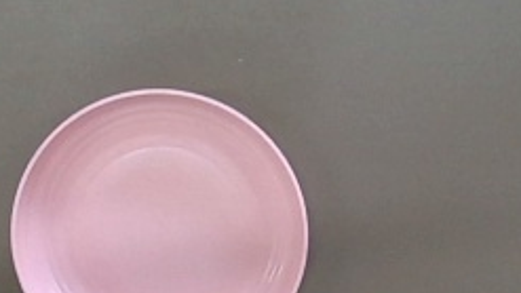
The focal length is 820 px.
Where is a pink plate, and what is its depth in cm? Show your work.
Position in the image: (159, 218)
Opposite edges: (11, 235), (306, 235)
Apparent size = 306 - 11 = 295 px
Physical size ≈ 19.8 cm
Depth = focal length × physical size / apparent size = 820 × 19.8 / 295 = 55.0 cm
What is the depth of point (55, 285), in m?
0.567
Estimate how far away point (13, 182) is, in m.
0.568
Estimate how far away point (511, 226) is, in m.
0.566
